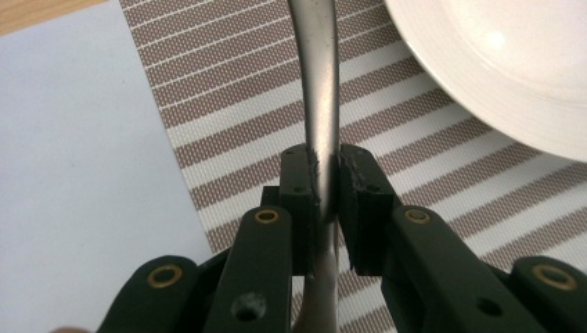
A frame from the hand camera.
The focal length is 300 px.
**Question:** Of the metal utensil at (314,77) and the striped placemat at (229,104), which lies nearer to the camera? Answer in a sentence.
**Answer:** Of the metal utensil at (314,77) and the striped placemat at (229,104), the shallower in depth is the metal utensil.

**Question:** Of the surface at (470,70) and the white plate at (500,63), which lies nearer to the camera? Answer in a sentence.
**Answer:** Of the surface at (470,70) and the white plate at (500,63), the shallower in depth is the surface at (470,70).

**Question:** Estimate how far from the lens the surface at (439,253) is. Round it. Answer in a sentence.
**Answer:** From where the picture was taken, the surface at (439,253) is about 6 cm away.

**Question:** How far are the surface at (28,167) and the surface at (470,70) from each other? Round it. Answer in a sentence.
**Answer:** The surface at (470,70) lies at a distance from the surface at (28,167) of about 23 cm.

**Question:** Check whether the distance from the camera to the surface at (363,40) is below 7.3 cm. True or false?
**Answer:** False.

